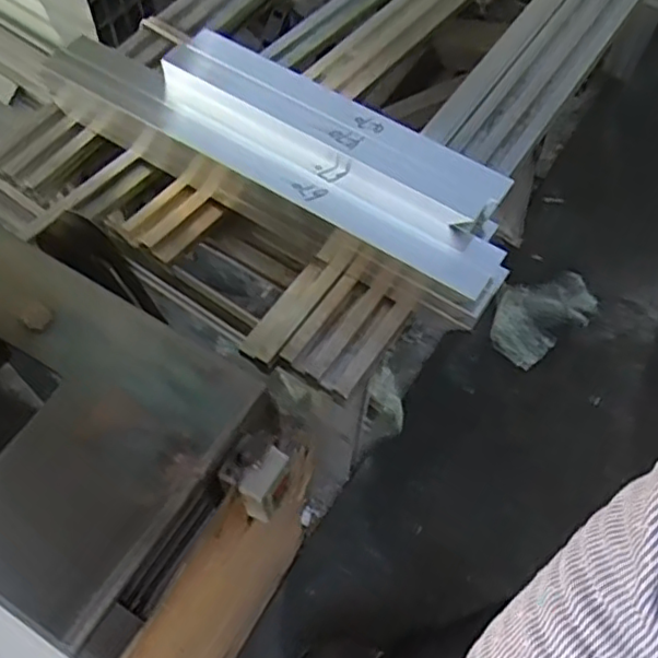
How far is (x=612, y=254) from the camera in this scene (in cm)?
158.4

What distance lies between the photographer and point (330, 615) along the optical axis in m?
1.20

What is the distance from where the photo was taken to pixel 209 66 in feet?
2.92

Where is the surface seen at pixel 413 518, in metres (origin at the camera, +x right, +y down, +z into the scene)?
(0.155, 0.348, 1.274)

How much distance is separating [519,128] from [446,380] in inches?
21.93

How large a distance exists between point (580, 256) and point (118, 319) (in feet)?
3.95

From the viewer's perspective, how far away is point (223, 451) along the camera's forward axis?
0.60 metres

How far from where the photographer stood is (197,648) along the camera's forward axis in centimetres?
91.1

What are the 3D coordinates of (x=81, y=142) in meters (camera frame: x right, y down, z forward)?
(-0.356, -0.268, 0.999)

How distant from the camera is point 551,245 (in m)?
1.58

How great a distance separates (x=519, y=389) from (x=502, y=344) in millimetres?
104

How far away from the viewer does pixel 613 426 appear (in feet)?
4.49

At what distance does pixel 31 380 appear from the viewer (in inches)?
24.39

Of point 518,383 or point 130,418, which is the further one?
point 518,383

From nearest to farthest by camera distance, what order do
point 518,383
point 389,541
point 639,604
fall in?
point 639,604, point 389,541, point 518,383

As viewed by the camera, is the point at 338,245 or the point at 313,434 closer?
the point at 338,245

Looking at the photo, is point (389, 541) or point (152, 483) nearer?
point (152, 483)

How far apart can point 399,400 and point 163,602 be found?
24.14 inches

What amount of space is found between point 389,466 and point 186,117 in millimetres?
741

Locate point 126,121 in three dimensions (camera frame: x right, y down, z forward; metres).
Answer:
(-0.269, -0.275, 0.922)

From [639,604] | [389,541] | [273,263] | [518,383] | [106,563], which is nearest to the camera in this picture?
[639,604]

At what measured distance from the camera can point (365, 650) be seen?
45.71 inches

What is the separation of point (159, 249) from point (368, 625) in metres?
0.72
